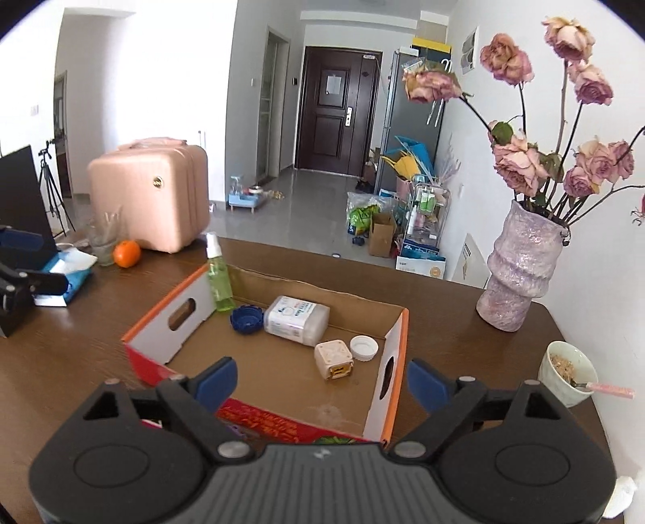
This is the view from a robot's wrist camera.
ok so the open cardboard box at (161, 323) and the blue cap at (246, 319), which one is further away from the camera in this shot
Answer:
The blue cap is deeper.
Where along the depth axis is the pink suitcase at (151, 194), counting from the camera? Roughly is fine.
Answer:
About 53 centimetres from the camera.
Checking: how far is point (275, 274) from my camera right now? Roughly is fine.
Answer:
That's 60 centimetres.
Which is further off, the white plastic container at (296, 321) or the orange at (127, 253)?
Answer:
The orange.
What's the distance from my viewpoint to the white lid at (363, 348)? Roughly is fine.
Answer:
It's 43 centimetres away.
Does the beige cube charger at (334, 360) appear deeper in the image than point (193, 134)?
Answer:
No
